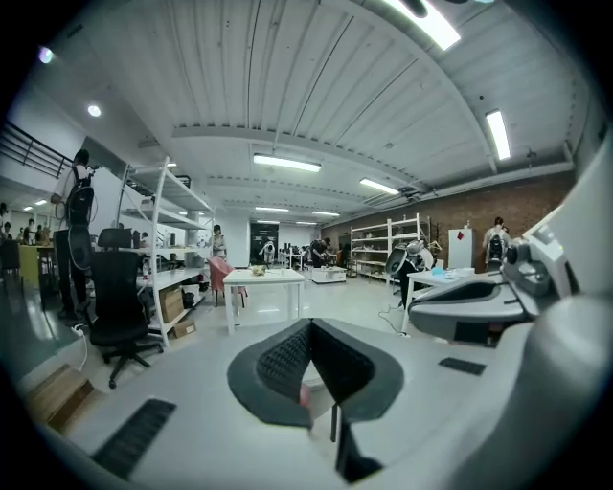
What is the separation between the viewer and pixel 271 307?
243.4cm

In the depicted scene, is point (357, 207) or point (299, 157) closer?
point (299, 157)

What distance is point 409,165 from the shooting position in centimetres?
248.1

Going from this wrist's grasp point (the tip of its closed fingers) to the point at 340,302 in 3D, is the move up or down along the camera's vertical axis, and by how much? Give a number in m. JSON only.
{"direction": "down", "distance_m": 1.099}

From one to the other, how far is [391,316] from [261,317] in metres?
2.04

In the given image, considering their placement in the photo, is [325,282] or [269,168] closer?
[269,168]

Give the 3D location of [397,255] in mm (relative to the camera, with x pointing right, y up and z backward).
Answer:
(1325, -146, -1886)

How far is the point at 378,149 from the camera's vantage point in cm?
221.6

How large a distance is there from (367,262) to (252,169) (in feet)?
14.70

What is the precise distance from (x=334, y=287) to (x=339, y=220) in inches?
112.24

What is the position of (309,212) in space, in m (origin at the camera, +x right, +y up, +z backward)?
(0.129, 1.210, -5.343)

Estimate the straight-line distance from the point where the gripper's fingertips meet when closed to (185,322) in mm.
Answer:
2075

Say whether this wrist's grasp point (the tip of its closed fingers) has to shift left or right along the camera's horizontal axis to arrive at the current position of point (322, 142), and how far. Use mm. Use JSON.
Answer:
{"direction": "right", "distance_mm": 267}

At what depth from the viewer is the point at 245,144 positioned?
7.044 feet

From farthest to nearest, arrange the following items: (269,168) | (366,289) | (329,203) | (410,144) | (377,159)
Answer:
(329,203)
(366,289)
(269,168)
(377,159)
(410,144)

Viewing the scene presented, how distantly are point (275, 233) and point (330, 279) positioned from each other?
2.66 metres

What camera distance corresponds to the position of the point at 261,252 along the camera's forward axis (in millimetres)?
5145

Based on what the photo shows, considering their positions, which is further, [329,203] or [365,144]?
[329,203]

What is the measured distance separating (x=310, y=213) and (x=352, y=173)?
2509mm

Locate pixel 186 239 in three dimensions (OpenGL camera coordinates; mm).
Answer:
(-2658, 117, -2660)

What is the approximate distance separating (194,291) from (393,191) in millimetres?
4556

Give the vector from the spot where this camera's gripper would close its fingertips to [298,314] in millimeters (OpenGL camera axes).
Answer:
(-95, -700, -1362)

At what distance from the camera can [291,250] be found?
5248 millimetres

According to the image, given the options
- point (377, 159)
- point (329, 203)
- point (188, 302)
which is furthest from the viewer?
point (329, 203)

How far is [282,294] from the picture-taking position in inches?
126.46

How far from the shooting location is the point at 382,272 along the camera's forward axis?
4.27 metres

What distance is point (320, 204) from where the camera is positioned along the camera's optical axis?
5.23 m
